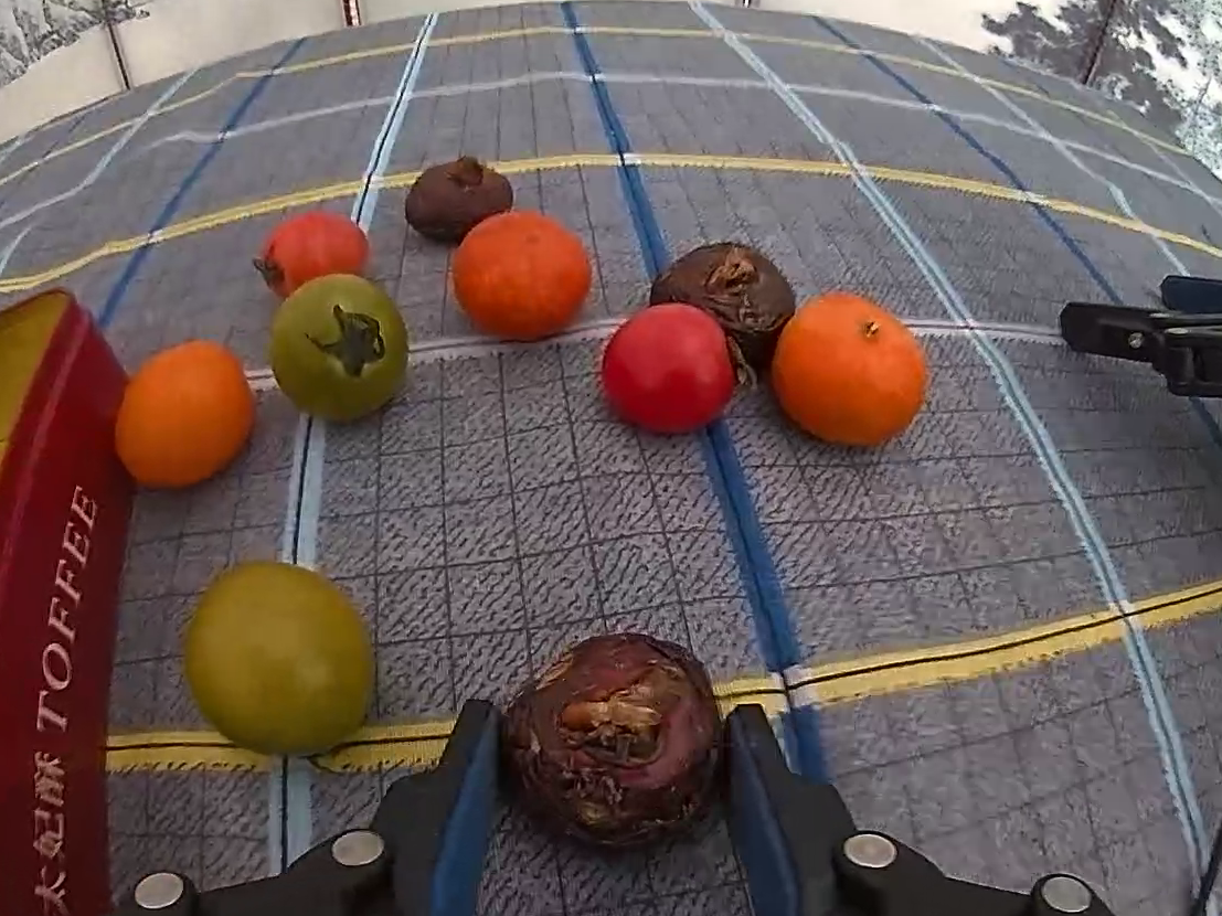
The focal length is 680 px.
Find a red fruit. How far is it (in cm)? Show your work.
Position in the image: (669, 368)
Edges: (601, 381), (733, 358)
Size in the image = sqrt((733 - 601)**2 + (381 - 358)**2) = 134 px
Actual size ~ 3.2 cm
Distance from the camera = focal length * actual size / size in the image = 680 * 3.2 / 134 = 16.2 cm
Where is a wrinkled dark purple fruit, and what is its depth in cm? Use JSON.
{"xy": [614, 768], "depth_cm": 10.2}
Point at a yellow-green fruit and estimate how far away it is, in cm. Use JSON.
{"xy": [279, 658], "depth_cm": 10.3}
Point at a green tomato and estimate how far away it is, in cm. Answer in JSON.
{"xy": [338, 345], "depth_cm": 14.5}
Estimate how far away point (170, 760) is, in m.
0.119
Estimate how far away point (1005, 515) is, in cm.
15.9
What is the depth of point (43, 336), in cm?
11.9
